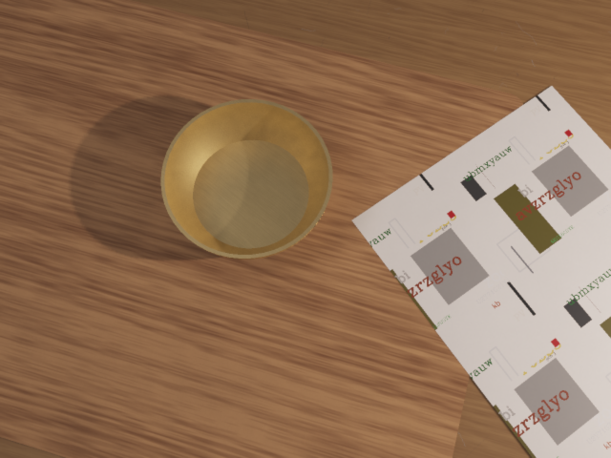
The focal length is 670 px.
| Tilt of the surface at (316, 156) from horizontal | 68 degrees |
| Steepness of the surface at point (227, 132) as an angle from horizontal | 60 degrees |
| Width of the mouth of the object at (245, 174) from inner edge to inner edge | 124mm |
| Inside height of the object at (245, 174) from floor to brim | 36mm |
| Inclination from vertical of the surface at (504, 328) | 90 degrees |
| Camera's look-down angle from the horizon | 72 degrees |
